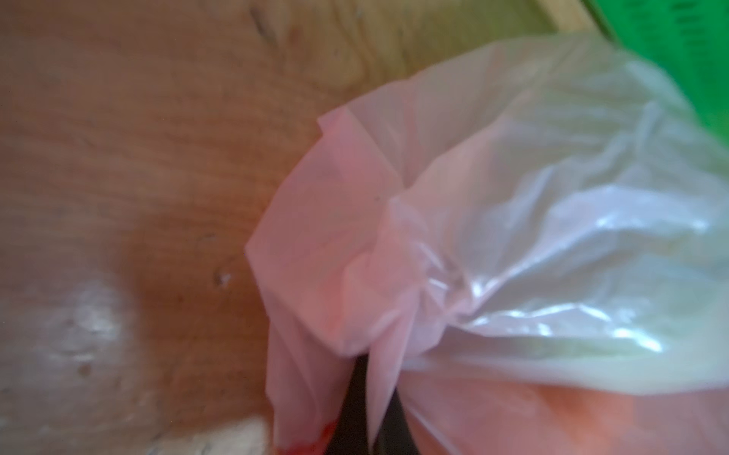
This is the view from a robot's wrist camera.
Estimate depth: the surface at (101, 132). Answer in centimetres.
5.1 centimetres.
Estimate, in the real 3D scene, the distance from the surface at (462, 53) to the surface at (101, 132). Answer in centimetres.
9.6 centimetres.
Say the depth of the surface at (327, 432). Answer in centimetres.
8.6 centimetres.
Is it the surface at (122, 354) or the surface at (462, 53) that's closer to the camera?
The surface at (122, 354).
